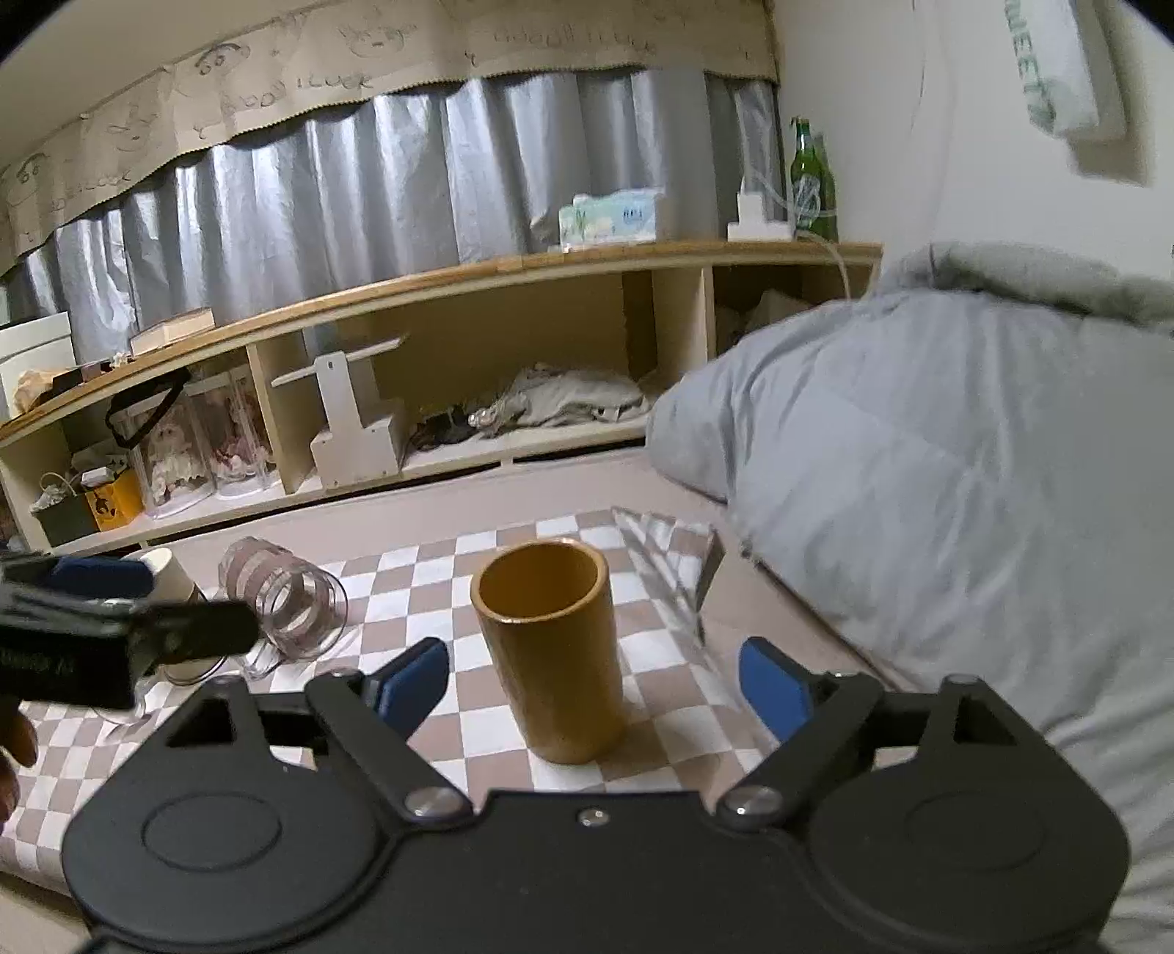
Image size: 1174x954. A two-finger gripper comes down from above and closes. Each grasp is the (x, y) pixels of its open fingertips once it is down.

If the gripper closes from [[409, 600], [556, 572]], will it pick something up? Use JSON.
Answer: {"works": false, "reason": "slips"}

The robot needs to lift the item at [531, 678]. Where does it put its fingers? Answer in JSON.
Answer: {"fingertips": [[463, 636], [630, 602]]}

